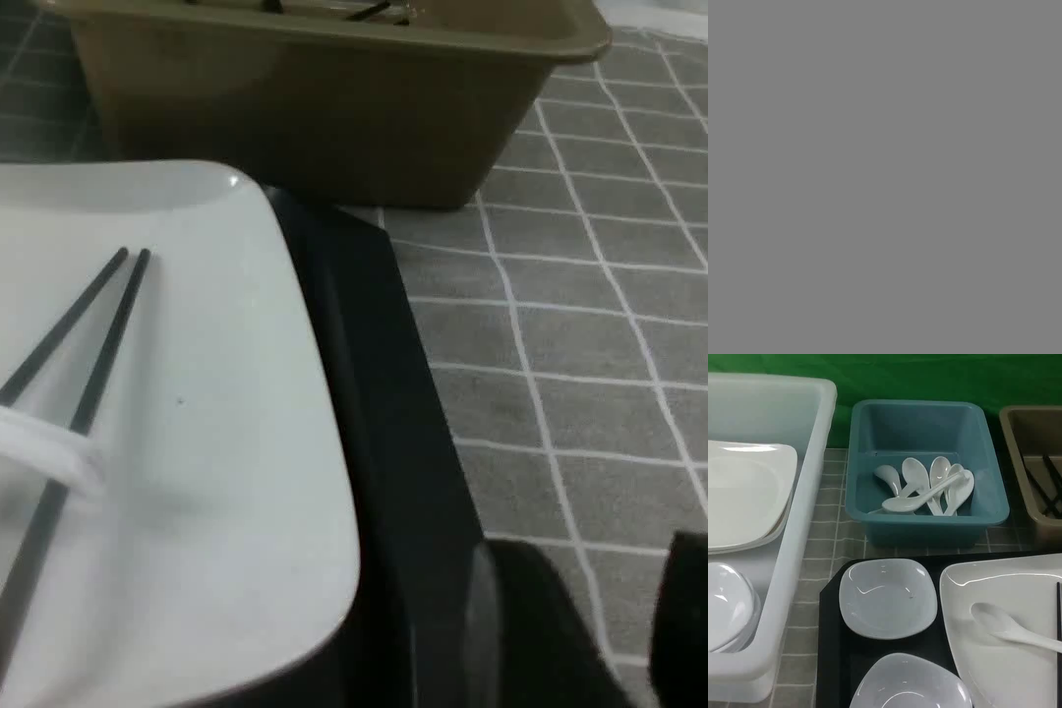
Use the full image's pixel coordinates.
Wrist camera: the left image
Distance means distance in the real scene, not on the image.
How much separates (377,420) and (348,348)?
0.107 ft

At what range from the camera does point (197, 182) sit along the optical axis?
36.0 centimetres

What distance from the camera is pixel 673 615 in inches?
4.00

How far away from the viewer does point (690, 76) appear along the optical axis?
571 millimetres

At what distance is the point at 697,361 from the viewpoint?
361 millimetres

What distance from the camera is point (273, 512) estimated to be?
0.26 metres

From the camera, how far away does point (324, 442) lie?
274 mm

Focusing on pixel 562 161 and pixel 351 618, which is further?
pixel 562 161

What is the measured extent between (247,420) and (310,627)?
0.260 ft

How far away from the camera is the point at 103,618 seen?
22.8 centimetres

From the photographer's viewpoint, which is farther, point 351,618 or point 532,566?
point 351,618

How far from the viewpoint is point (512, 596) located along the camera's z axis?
0.316 ft

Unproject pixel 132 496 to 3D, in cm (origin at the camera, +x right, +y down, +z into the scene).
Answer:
(-6.5, 4.2, 25.9)

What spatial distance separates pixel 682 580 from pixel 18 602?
0.18 m

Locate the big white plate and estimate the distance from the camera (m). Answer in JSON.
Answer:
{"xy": [239, 296], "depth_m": 0.328}

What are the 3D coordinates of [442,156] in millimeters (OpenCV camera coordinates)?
(38, -85, 390)

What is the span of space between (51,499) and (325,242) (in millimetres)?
140
